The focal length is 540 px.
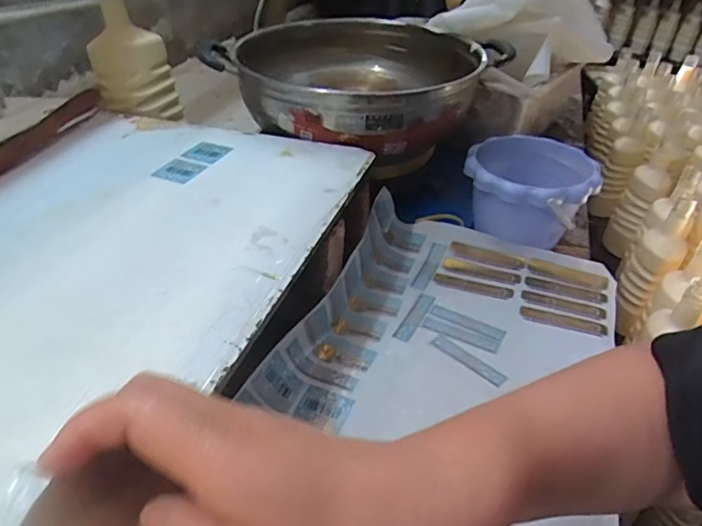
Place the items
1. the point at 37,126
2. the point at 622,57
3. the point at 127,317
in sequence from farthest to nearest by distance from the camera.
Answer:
the point at 622,57 → the point at 37,126 → the point at 127,317

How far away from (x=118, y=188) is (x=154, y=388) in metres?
0.41

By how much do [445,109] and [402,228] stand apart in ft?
0.52

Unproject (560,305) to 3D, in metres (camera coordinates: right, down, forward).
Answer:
(0.241, 0.049, 0.617)

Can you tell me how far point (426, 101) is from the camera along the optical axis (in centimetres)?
61.6

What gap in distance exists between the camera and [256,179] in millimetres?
566

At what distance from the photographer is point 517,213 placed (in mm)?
630

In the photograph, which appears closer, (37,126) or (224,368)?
(224,368)

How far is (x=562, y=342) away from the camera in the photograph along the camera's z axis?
573 millimetres

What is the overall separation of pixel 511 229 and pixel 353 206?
219 mm

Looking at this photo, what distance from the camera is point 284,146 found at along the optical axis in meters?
0.62

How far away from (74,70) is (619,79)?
1459mm

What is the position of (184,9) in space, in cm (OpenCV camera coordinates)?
(-38.9, -59.3, 125.5)

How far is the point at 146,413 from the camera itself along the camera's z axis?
0.19m

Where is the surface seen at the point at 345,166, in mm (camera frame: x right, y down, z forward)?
(-6, -105, 586)

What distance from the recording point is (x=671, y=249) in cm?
84.9

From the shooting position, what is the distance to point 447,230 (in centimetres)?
69.3

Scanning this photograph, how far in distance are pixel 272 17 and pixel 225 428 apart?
50.67 inches

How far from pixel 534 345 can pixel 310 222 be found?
0.27 metres

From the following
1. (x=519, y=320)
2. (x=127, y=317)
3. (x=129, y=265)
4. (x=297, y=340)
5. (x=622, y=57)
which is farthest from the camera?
(x=622, y=57)

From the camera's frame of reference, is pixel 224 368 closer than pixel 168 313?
Yes

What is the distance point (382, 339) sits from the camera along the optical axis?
1.862 feet

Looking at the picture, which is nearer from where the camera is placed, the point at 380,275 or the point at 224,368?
the point at 224,368
